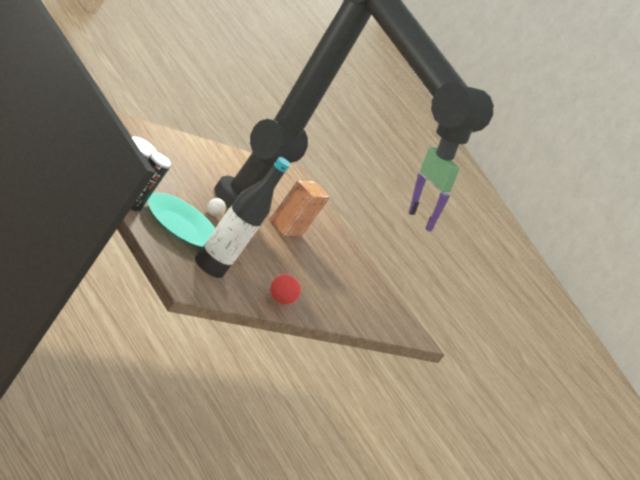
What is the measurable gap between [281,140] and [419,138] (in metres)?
3.92

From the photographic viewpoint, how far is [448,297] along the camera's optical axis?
20.074 ft

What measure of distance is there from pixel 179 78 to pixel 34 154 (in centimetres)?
311.2

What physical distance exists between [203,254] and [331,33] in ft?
2.05

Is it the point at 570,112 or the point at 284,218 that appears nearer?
the point at 284,218

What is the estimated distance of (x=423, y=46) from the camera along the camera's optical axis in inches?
137.55

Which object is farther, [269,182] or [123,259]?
[123,259]

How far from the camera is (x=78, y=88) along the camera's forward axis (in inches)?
123.79

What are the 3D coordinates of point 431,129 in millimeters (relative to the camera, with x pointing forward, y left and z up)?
(7841, -553, 548)

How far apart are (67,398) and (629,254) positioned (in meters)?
3.49

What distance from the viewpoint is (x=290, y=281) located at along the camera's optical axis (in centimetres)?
351.6

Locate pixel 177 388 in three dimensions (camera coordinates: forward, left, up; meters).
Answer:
(4.327, 0.390, -0.407)

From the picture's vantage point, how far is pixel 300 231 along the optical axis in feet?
12.84

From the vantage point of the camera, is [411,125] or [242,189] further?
[411,125]

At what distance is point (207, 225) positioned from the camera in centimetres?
360.4

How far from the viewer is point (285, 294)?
3508mm

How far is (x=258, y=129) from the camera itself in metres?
3.76
